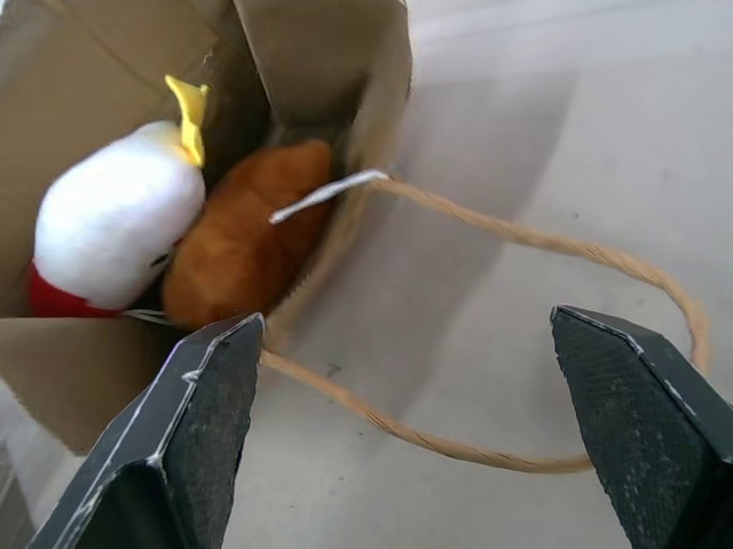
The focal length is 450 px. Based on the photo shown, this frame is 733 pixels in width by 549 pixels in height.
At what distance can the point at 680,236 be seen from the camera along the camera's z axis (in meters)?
0.135

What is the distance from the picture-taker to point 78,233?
17.9 cm

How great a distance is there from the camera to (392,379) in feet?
0.571

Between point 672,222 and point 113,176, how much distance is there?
0.203m

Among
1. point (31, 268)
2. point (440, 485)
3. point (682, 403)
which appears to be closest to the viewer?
point (682, 403)

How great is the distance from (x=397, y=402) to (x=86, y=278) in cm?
13.6

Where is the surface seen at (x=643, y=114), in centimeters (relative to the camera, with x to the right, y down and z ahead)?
(10.3, -5.8, 16.3)

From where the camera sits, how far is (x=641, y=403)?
0.069 meters

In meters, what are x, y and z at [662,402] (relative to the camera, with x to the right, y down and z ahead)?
(0.044, 0.019, 0.065)

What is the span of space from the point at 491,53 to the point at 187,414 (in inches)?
8.86

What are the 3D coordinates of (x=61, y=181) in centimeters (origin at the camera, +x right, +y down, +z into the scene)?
(-12.2, -3.8, 18.3)

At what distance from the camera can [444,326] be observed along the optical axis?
0.171 metres

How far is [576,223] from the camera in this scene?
6.22 inches

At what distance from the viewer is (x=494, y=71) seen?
0.217 meters

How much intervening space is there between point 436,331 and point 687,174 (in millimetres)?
97

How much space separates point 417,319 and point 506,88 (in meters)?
0.116

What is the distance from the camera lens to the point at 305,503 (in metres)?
0.171

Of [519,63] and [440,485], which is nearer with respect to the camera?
[440,485]

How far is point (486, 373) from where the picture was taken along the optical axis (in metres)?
0.153

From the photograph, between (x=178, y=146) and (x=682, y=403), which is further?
(x=178, y=146)

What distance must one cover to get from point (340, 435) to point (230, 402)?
0.348ft

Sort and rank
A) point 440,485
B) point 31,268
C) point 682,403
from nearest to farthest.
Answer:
point 682,403
point 440,485
point 31,268

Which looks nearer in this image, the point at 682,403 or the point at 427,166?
the point at 682,403
